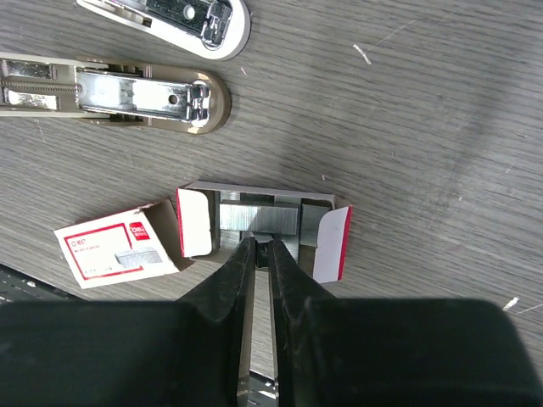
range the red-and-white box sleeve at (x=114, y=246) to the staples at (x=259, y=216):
8.0cm
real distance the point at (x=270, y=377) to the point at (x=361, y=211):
11.5cm
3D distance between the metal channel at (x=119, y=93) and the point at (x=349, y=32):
9.7cm
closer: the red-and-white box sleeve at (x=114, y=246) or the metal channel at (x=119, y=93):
the metal channel
